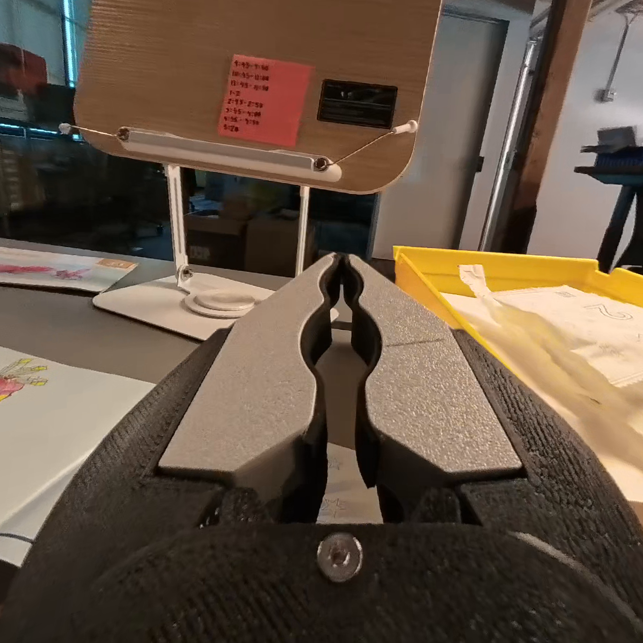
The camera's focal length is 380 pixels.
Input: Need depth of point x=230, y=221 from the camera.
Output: About 294.6 centimetres from the camera.
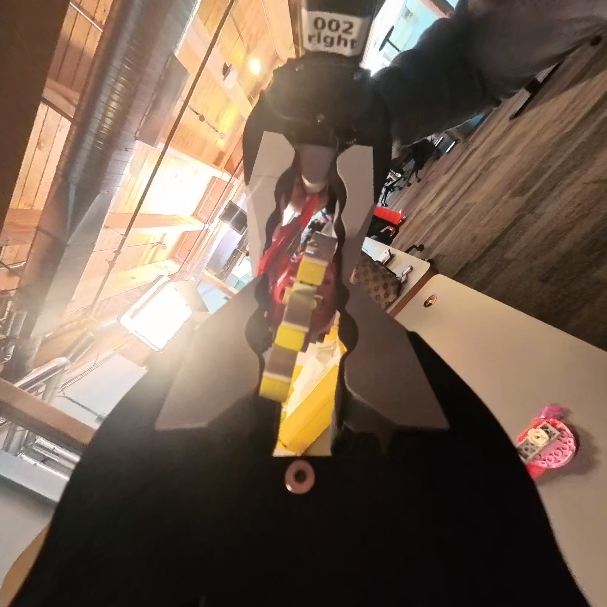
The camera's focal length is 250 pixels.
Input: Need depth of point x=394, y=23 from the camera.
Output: About 438.7 centimetres from the camera.
